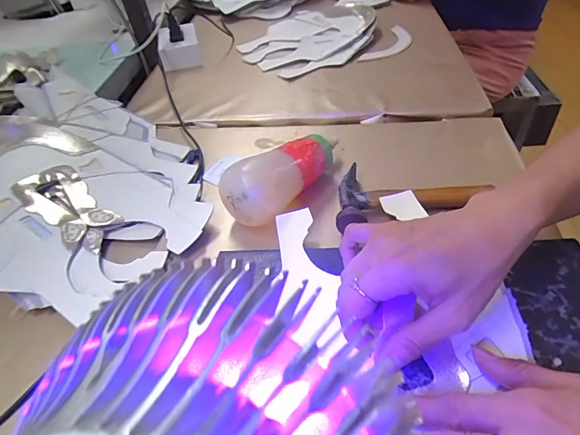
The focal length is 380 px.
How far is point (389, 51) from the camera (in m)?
0.669
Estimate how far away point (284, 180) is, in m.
0.375
